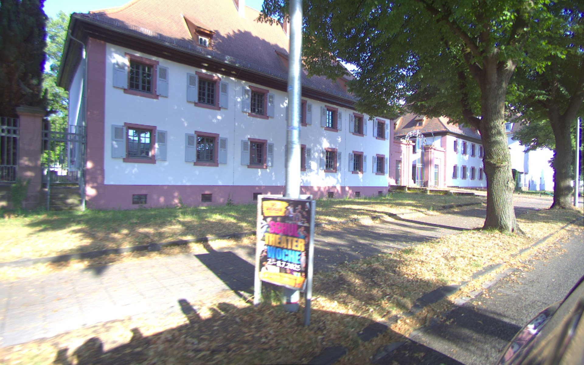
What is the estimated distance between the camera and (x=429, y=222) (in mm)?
9720

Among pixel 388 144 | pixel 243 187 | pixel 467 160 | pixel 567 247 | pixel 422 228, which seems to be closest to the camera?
pixel 567 247

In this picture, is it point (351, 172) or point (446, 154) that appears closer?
point (351, 172)

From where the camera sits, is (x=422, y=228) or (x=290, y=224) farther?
(x=422, y=228)

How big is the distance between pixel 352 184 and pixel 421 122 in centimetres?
2371

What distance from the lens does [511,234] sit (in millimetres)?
7250

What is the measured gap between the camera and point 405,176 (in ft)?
95.7

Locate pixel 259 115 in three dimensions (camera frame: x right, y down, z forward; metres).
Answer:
(-1.68, -3.59, 17.79)

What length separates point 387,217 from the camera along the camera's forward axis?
10243 millimetres

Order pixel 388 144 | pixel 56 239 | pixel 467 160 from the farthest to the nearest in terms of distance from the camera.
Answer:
pixel 467 160
pixel 388 144
pixel 56 239

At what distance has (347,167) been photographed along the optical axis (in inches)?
908

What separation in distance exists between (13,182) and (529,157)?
7783 cm

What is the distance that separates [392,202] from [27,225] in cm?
1377

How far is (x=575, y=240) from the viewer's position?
24.6 ft

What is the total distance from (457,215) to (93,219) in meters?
12.2

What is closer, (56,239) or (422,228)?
(56,239)

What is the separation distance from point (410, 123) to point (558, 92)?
25.2 m

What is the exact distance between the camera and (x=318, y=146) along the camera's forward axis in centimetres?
2092

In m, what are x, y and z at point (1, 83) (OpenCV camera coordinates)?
(-10.04, -3.22, 10.60)

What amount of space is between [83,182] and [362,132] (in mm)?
19181

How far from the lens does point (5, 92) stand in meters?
10.6

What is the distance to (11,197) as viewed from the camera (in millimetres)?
10774

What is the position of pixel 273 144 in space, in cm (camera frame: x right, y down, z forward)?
(-90, -204, 1837)
